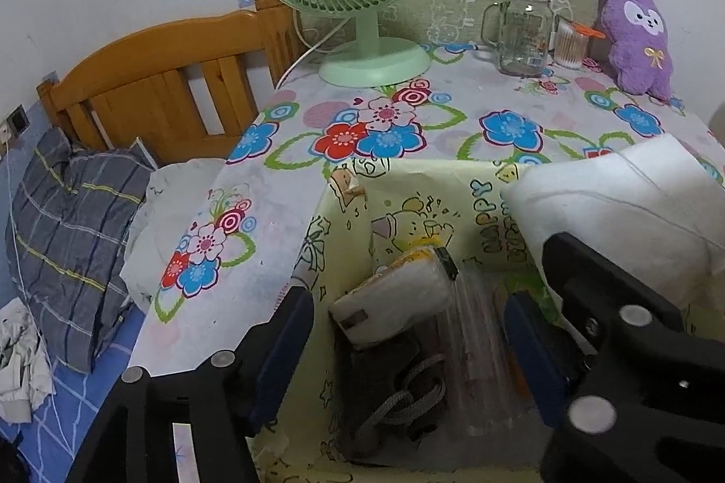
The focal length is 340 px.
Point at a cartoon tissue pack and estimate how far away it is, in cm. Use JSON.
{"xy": [397, 298], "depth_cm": 13.5}
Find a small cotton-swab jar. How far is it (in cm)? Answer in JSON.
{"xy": [570, 46], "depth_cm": 47.8}
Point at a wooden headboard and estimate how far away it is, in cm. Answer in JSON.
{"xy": [156, 84], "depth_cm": 57.9}
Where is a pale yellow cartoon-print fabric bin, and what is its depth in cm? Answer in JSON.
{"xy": [347, 205], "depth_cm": 16.9}
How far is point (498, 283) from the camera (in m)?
0.203
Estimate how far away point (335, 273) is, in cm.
15.2
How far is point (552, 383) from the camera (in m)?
0.065
